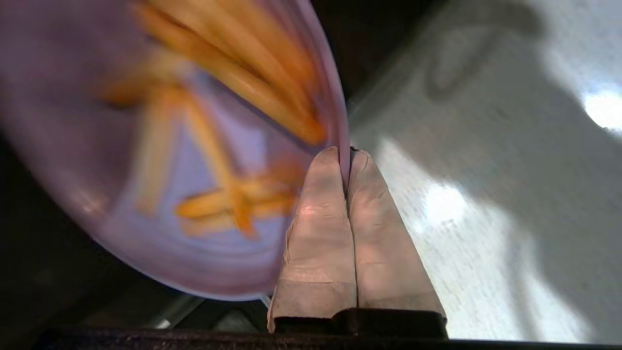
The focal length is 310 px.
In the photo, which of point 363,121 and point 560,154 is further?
point 363,121

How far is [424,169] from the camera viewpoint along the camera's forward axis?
7.70 inches

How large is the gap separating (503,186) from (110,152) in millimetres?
239

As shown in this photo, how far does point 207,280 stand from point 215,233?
27 millimetres

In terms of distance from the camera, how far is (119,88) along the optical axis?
190 millimetres

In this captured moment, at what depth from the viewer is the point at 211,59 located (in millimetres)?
172

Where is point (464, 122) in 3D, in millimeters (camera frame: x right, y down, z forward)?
(84, -29, 174)

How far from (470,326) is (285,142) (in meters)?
0.19

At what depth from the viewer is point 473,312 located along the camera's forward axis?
0.22 metres

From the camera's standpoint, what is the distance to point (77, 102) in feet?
0.61

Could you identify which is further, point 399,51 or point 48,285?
point 48,285

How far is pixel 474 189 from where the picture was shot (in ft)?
0.61

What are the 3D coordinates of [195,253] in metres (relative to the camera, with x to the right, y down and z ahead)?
(-0.070, 0.047, 0.189)

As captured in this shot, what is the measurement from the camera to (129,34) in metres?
0.17

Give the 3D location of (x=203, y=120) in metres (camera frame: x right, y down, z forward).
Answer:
(-0.064, -0.032, 0.187)

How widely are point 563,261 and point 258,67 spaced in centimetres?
20.1

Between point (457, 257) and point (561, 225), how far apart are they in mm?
61

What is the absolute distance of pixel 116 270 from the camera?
232mm

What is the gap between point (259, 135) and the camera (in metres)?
0.18

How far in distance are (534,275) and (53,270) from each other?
0.33m

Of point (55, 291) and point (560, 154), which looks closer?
point (560, 154)
